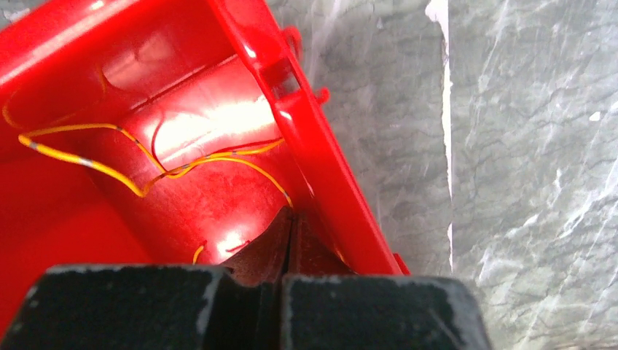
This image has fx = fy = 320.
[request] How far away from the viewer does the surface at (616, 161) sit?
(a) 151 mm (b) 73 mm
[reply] a
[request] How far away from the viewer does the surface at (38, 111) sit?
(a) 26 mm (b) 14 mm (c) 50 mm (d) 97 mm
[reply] d
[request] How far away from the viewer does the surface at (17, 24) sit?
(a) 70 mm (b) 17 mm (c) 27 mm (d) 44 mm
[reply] a
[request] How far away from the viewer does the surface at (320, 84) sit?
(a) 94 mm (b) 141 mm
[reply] b
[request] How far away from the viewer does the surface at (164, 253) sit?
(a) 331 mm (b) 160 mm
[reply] b
